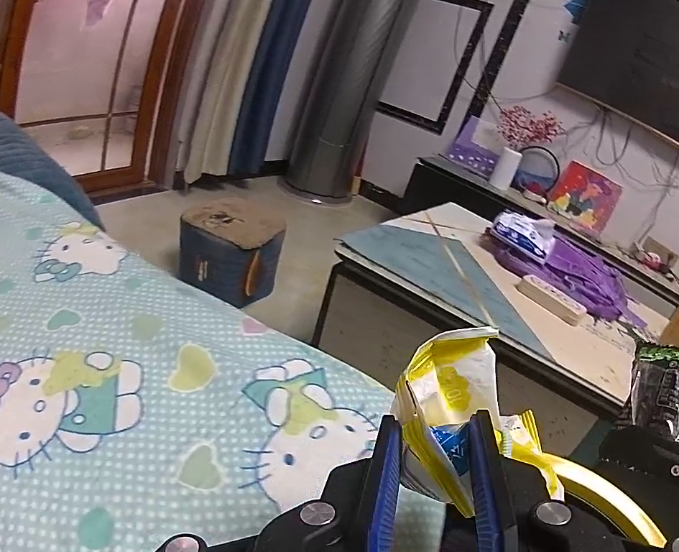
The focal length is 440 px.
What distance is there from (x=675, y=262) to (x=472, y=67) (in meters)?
1.461

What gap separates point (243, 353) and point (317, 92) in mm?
2187

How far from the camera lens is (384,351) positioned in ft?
2.921

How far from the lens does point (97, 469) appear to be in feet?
0.629

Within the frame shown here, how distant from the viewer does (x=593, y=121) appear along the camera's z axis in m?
1.816

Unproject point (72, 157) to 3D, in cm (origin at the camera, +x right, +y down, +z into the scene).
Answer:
(-122.4, -55.2, 168.9)

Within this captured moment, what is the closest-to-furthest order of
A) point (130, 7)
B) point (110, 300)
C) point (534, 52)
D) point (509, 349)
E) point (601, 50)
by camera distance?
point (110, 300) → point (509, 349) → point (130, 7) → point (601, 50) → point (534, 52)

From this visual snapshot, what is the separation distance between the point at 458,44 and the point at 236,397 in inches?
93.14

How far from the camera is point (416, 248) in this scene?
0.962 metres

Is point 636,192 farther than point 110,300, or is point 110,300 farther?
point 636,192

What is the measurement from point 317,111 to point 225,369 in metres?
2.178

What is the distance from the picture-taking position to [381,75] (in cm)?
218.9

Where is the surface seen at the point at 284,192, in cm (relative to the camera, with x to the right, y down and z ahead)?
(-30.7, -44.8, 236.5)

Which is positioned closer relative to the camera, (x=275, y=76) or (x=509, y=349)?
(x=509, y=349)

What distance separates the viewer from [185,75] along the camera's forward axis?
182.9 cm

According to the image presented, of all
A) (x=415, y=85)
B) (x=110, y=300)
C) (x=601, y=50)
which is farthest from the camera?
(x=415, y=85)

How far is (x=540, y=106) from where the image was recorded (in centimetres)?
194.9

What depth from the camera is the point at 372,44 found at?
205.1cm

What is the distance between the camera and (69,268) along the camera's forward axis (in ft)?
1.094

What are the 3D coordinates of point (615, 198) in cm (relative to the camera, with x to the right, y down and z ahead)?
(130.3, -41.6, 182.0)

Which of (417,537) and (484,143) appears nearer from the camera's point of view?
(417,537)

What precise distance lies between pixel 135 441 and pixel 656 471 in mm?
266

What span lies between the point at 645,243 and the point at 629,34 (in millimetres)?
1065
